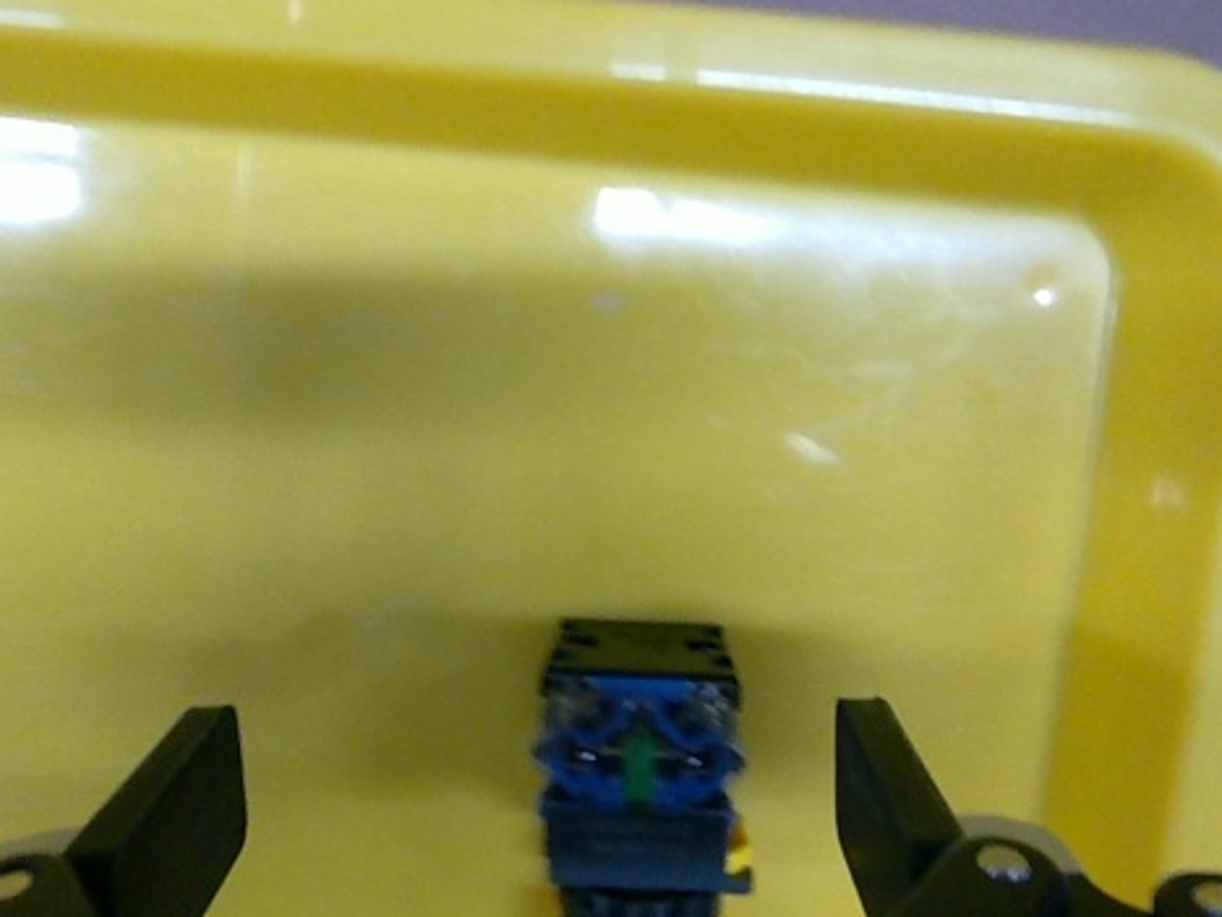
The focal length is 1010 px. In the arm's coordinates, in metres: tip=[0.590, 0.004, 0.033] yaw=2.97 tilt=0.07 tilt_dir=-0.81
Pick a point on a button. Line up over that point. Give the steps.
Button: pixel (643, 756)
Going straight down, the gripper lands at: (546, 701)
Gap right in the picture ≈ 0.017 m
Gap up in the picture ≈ -0.008 m
Picture right, in the arm's axes = (cos(yaw), sin(yaw)) = (cos(2.97), sin(2.97)) = (-0.985, 0.171)
Picture up, in the arm's axes = (-sin(yaw), cos(yaw)) = (-0.171, -0.985)
Move = gap right × picture right + gap up × picture up = 0.017 × (-0.985, 0.171) + (-0.008) × (-0.171, -0.985) = (-0.015, 0.011) m
Target = tip + move = (0.590, 0.004) + (-0.015, 0.011) = (0.575, 0.015) m
Length of the move = √((-0.015)² + 0.011²) = 0.019 m
Lined up to begin with (within 0.02 m)? 0.019 < 0.02, so yes
